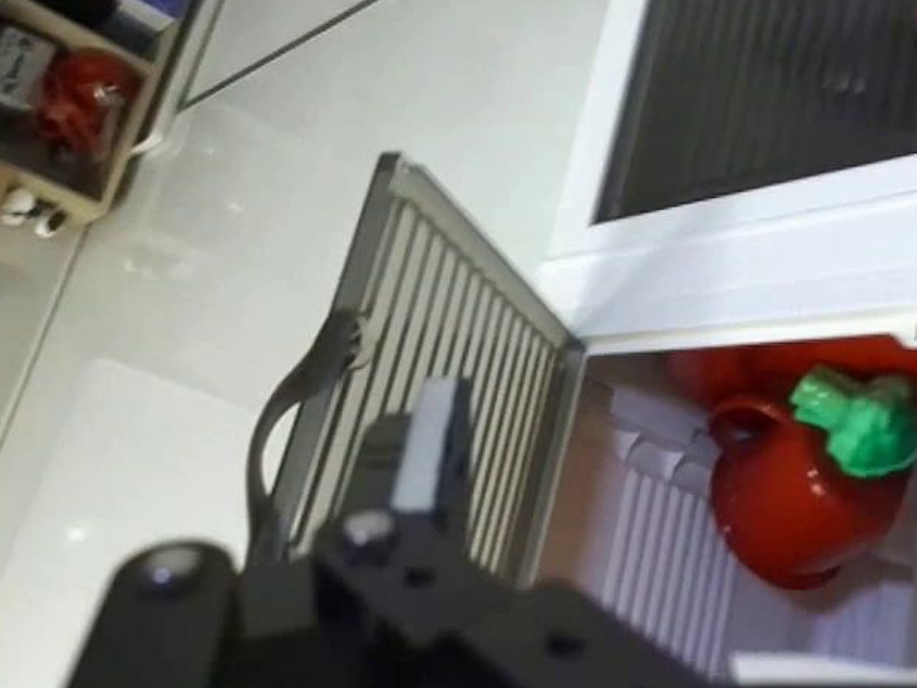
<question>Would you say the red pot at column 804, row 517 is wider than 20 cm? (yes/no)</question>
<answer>no</answer>
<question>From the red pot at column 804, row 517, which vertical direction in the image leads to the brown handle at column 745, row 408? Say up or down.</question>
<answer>up</answer>
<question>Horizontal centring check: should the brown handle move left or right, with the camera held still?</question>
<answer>left</answer>
